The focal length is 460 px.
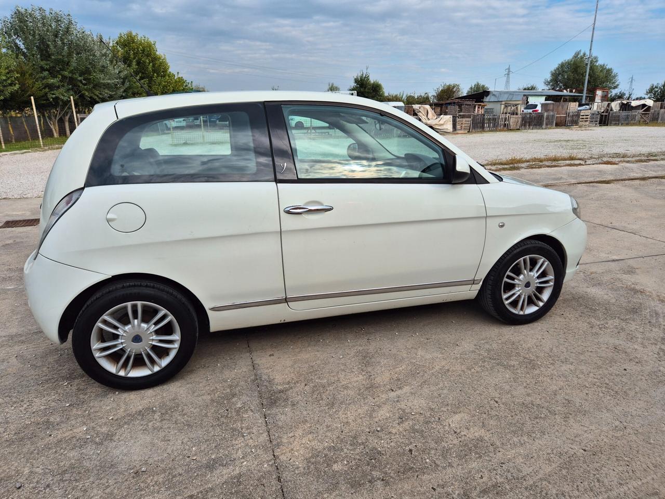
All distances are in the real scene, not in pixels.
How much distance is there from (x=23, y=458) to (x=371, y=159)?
256 centimetres

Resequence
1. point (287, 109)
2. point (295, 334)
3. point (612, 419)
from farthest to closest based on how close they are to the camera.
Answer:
point (295, 334) → point (287, 109) → point (612, 419)

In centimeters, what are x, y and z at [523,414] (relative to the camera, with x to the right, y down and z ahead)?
(107, 92, 256)

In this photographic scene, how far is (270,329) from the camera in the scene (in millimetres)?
3600

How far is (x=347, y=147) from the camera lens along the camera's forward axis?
308cm

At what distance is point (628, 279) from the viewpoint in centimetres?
449

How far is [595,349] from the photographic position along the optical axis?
3.24 metres

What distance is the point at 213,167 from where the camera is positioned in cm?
278

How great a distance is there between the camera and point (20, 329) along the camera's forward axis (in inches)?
140

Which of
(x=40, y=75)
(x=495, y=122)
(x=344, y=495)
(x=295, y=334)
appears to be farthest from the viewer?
(x=495, y=122)

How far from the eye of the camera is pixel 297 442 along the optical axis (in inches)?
93.0

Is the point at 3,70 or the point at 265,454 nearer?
the point at 265,454

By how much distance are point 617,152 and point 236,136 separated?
16.0 metres

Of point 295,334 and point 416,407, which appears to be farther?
point 295,334

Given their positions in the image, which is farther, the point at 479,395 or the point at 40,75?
the point at 40,75

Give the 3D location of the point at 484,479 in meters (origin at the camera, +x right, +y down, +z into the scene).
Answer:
(0.71, 1.07, 2.12)

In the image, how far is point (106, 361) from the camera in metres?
2.72

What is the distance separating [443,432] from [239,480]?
107cm

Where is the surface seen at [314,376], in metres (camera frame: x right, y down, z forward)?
(-0.12, 0.81, 2.95)

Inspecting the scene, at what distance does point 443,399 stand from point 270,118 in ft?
6.60

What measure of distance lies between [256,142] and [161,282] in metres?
1.03

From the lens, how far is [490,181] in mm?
3314

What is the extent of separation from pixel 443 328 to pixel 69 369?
2.66 m
